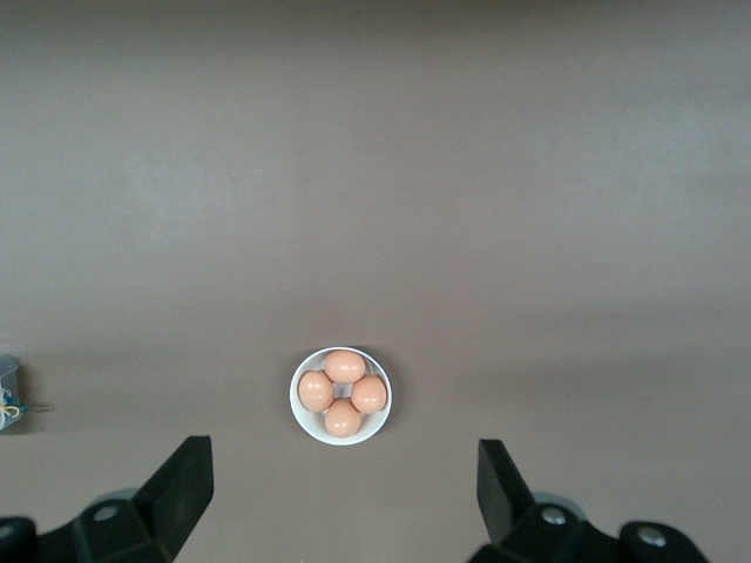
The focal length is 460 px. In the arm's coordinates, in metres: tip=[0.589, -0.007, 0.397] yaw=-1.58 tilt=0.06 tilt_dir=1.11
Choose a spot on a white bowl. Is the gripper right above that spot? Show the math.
White bowl: at (311, 421)
Spot straight below the gripper: (383, 302)
Error right in the picture ~ -0.088 m
Error up in the picture ~ -0.140 m
Picture right, in the arm's axes = (cos(yaw), sin(yaw)) = (cos(-1.58), sin(-1.58)) = (-0.009, -1.000)
Picture up, in the arm's axes = (-sin(yaw), cos(yaw)) = (1.000, -0.009)
Move = error right * picture right + error up * picture up = -0.088 * (-0.009, -1.000) + (-0.140) * (1.000, -0.009) = (-0.139, 0.089) m
New position = tip + move = (0.589, -0.007) + (-0.139, 0.089) = (0.450, 0.082) m
Distance to move = sqrt((-0.139)**2 + 0.089**2) = 0.165 m
Lined up (within 0.02 m)? 0.165 >= 0.02, so no
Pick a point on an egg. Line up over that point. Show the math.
Egg: at (343, 416)
Spot straight below the gripper: (383, 302)
Error right in the picture ~ -0.047 m
Error up in the picture ~ -0.127 m
Picture right, in the arm's axes = (cos(yaw), sin(yaw)) = (cos(-1.58), sin(-1.58)) = (-0.009, -1.000)
Picture up, in the arm's axes = (-sin(yaw), cos(yaw)) = (1.000, -0.009)
Move = error right * picture right + error up * picture up = -0.047 * (-0.009, -1.000) + (-0.127) * (1.000, -0.009) = (-0.127, 0.048) m
New position = tip + move = (0.589, -0.007) + (-0.127, 0.048) = (0.462, 0.041) m
Distance to move = sqrt((-0.127)**2 + 0.048**2) = 0.136 m
Lined up already (within 0.02 m)? 0.136 >= 0.02, so no
